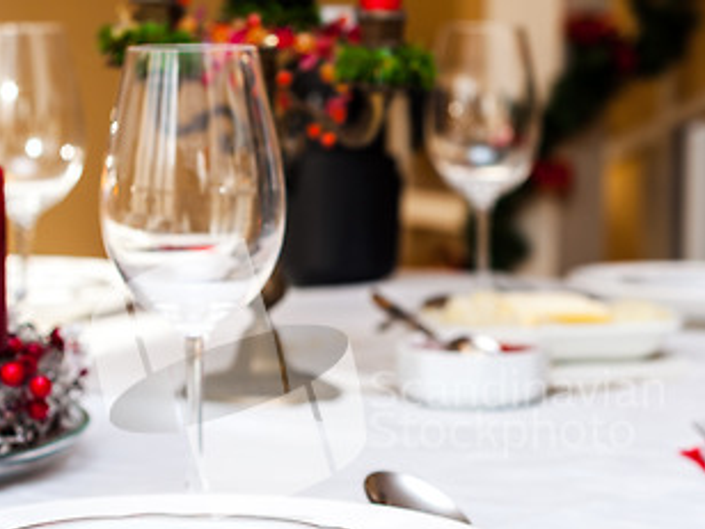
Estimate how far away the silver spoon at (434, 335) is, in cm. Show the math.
Edges: (371, 297), (498, 352)
Physical span across the line of sight ≈ 10.6 cm
Span in the image = √((498 - 371)² + (352 - 297)²) = 138 px
Focal length ≈ 2470 px
Depth = focal length × physical span / span in the image = 2470 × 10.6 / 138 = 189.7 cm
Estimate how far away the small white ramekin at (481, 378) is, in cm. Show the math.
Edges: (397, 372), (548, 381)
Physical span across the line of sight ≈ 11.4 cm
Span in the image = √((548 - 397)² + (381 - 372)²) = 151 px
Depth = focal length × physical span / span in the image = 2470 × 11.4 / 151 = 186.5 cm
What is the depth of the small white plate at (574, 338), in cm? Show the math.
Edges: (444, 330), (677, 325)
Physical span across the line of sight ≈ 19.1 cm
Span in the image = √((677 - 444)² + (330 - 325)²) = 233 px
Depth = focal length × physical span / span in the image = 2470 × 19.1 / 233 = 202.5 cm
